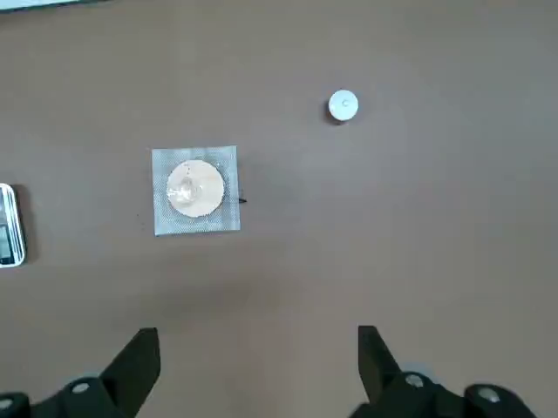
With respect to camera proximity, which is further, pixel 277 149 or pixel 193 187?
pixel 277 149

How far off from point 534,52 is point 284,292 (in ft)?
2.101

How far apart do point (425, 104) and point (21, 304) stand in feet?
2.756

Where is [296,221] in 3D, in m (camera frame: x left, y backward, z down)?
(-0.029, -0.627, 0.021)

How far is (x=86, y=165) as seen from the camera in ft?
2.022

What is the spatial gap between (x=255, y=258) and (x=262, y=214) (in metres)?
0.082

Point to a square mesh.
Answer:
[229,165]

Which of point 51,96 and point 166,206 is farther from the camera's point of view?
point 51,96

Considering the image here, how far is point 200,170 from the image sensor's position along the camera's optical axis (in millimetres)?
495

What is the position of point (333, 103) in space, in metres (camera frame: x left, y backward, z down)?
(-0.093, -0.590, -0.188)

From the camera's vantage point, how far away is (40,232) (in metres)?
0.620

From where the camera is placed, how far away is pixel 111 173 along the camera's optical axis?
24.33 inches

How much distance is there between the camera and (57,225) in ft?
2.034

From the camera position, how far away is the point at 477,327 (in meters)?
0.642

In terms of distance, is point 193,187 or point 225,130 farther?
point 225,130

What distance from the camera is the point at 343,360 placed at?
64.1 centimetres

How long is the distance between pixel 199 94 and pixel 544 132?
2.116 ft

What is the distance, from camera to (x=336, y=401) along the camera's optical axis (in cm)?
64.5
